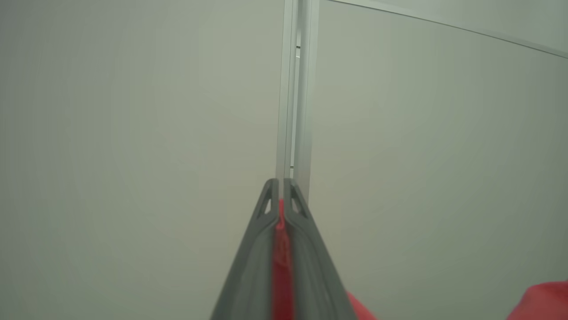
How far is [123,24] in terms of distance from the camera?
375 mm

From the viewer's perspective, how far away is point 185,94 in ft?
1.344

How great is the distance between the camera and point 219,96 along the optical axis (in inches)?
16.76

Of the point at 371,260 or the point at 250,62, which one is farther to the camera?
the point at 371,260

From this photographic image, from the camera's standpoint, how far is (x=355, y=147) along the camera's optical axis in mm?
497

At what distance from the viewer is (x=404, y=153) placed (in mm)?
526

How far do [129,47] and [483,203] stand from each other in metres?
0.917

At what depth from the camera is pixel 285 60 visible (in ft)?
1.461

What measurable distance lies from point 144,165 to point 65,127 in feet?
0.469

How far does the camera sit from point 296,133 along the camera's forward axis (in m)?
0.460

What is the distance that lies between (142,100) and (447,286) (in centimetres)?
84.3

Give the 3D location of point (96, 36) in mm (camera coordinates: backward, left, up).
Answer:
(-366, 332, 235)

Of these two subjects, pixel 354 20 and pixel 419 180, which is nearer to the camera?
pixel 354 20

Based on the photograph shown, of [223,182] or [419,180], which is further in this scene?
[419,180]

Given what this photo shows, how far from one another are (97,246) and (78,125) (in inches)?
8.50

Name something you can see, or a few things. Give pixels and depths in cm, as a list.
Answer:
- pale wall panel (133,133): 38.9 cm
- upright metal post (297,89): 45.3 cm

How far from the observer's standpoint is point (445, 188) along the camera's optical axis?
0.560 metres

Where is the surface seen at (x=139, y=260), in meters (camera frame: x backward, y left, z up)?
(-0.391, 0.265, -0.166)
